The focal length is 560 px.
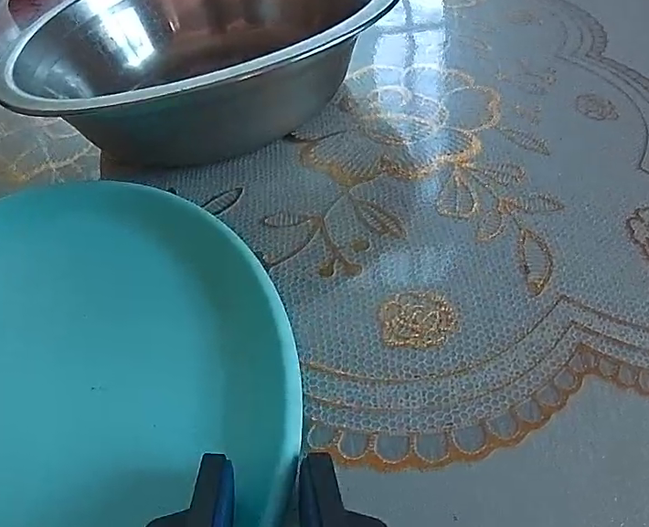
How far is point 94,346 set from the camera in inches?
6.40

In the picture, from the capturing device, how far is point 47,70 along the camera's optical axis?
221 mm

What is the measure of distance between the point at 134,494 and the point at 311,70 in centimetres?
14.5

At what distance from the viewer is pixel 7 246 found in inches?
7.75

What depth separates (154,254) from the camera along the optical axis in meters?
0.181

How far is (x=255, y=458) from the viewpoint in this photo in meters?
0.128

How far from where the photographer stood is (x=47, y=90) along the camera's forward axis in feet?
0.698

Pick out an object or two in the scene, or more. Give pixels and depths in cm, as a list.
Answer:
- large teal plate (22, 415): 14.9 cm

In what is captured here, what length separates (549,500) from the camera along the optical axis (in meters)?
0.119

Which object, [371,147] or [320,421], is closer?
[320,421]

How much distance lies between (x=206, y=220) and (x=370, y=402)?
7.8 centimetres

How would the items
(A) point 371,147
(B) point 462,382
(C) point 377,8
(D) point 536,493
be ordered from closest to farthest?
1. (D) point 536,493
2. (B) point 462,382
3. (C) point 377,8
4. (A) point 371,147

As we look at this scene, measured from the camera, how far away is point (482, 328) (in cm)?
15.4

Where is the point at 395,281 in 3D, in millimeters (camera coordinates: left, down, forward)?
(-21, 5, 169)

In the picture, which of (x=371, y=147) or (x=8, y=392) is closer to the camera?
(x=8, y=392)

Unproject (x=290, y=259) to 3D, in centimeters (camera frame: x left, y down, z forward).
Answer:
(1.1, -0.1, 17.9)

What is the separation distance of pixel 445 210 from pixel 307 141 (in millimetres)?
66

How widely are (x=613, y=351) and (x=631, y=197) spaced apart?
70 mm
